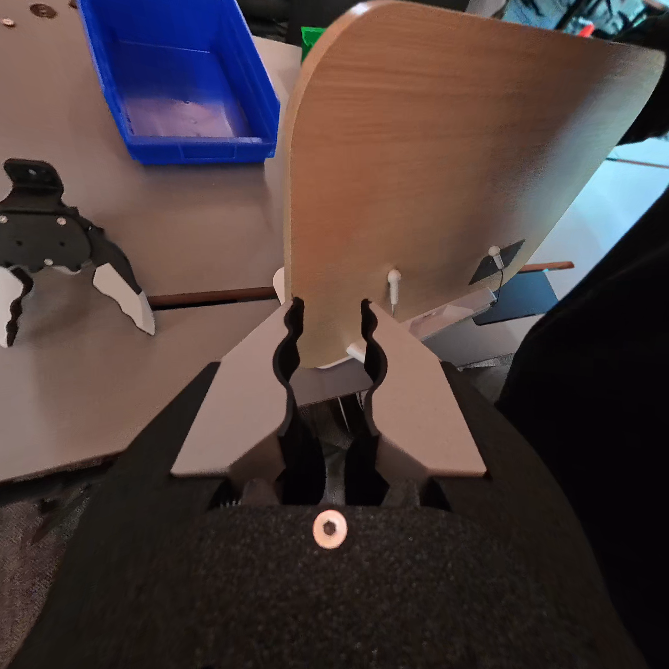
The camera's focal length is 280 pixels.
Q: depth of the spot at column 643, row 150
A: 44.7 inches
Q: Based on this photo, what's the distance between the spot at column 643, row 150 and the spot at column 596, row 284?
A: 60.5 inches
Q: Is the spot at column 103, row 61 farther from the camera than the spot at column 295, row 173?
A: Yep
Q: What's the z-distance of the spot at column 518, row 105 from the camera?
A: 6.6 inches
